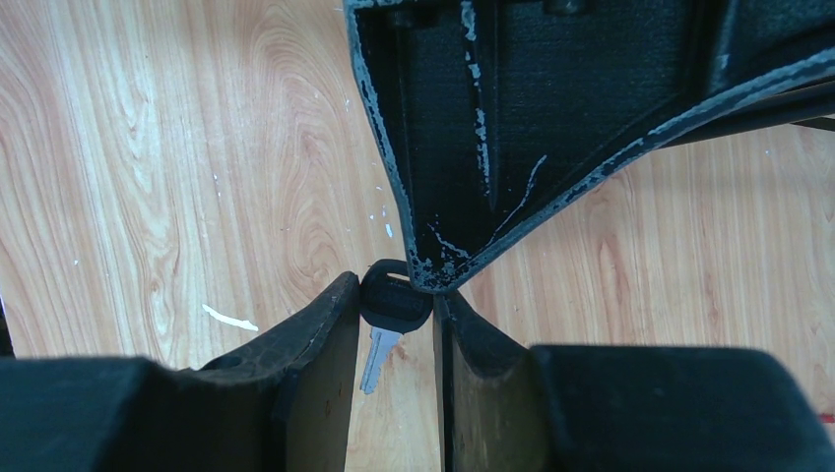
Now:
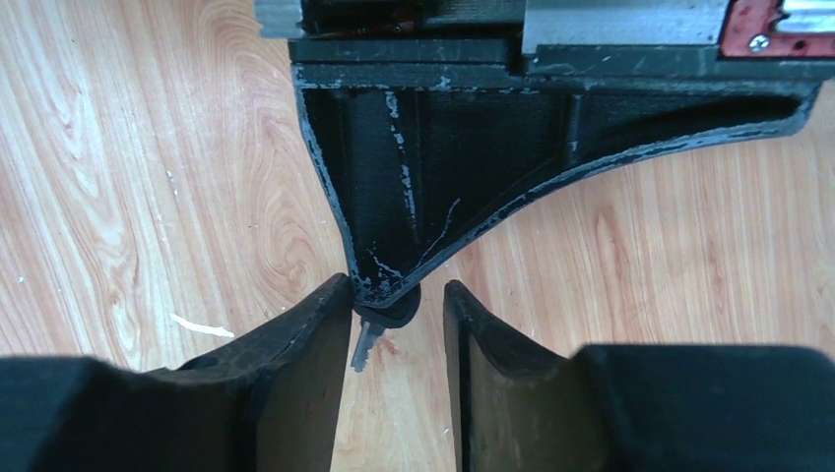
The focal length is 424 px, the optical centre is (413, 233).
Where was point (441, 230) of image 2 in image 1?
moved
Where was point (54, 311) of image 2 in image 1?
[100, 293]
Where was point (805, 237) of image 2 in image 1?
[799, 277]
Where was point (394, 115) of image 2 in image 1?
moved
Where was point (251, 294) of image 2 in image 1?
[277, 292]
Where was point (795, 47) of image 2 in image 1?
moved
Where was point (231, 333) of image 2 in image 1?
[256, 327]
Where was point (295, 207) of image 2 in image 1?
[324, 215]
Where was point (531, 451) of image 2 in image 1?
on the gripper
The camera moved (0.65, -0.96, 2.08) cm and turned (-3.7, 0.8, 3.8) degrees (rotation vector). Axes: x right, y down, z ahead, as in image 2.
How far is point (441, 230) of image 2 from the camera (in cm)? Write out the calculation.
In image 1: it moved, so can't triangulate
Depth by eye ≈ 11.7 cm
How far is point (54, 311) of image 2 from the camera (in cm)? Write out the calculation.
In image 1: (100, 293)
Lens distortion: small
With the camera's turn undone = (100, 293) rotated by (3.7, -0.8, -3.8) degrees = (97, 287)
Shift in x = 97 − 54 = 43 px
Pixels from centre = 97 − 413 = -316 px
Depth = (focal length × move right − pixels from centre × move ahead) / shift = (424 × 0.65 − (-316) × 2.08) / 43 = (275.6 − (-657.28)) / 43 = 932.88 / 43 = 21.7 cm
